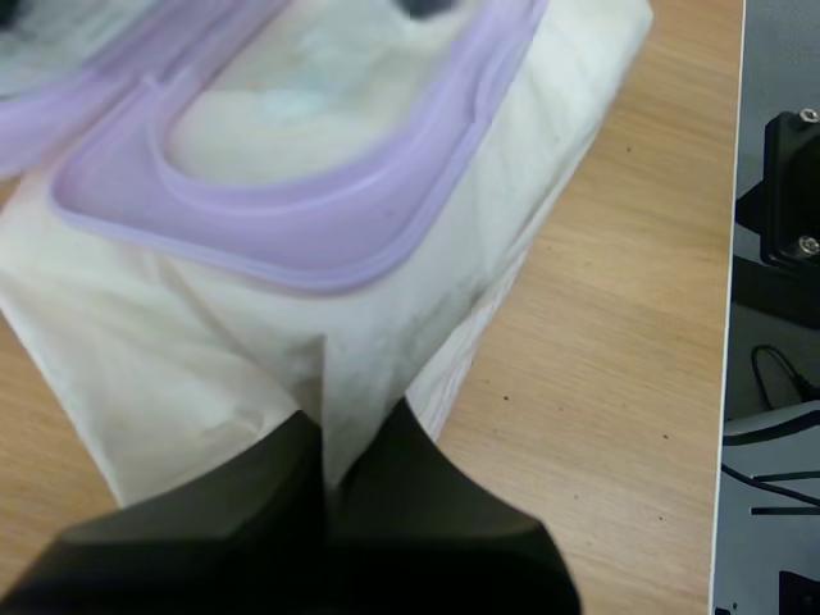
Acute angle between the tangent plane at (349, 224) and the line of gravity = 83°
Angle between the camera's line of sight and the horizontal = 66°
